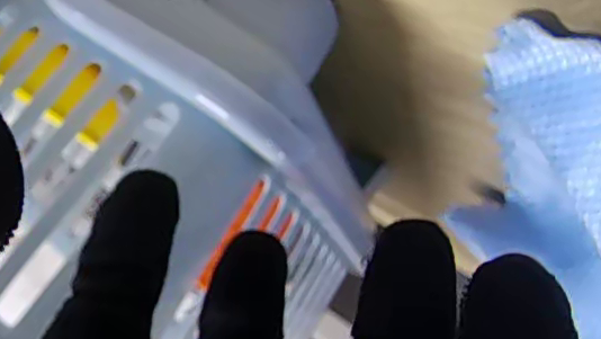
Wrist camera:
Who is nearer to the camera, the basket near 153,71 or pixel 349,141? The closer one is the basket near 153,71.
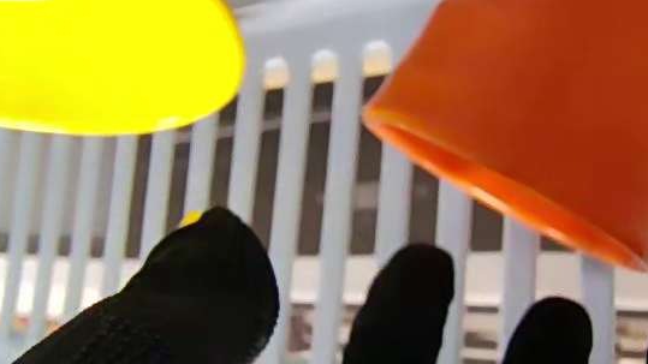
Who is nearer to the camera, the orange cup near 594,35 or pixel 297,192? The closer one is the orange cup near 594,35.
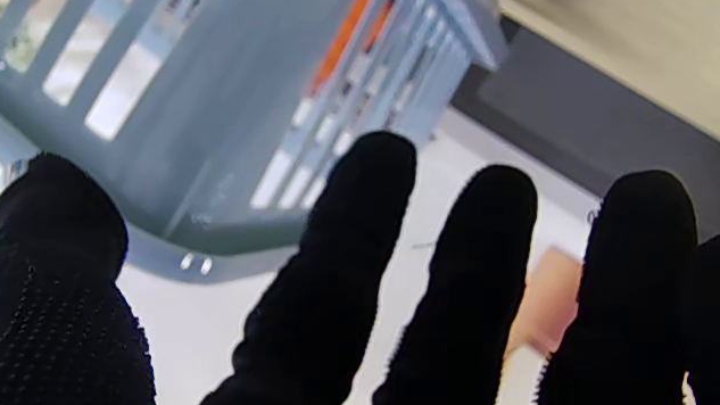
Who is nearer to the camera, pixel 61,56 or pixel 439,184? The closer one is pixel 61,56.
